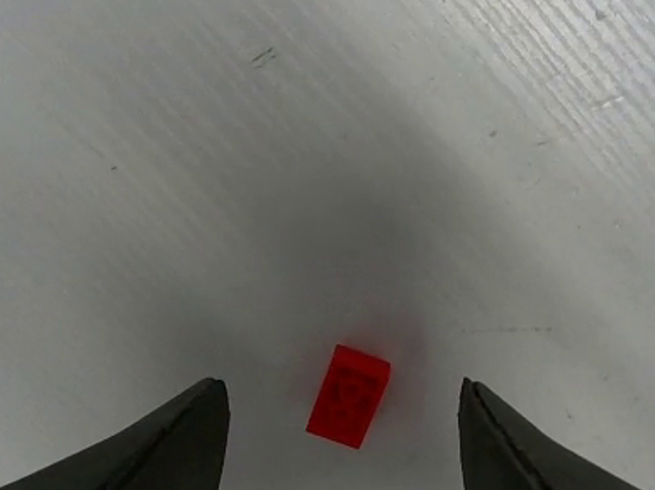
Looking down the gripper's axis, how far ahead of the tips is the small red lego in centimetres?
around 1.8 cm
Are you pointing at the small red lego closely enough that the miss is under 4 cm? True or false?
true
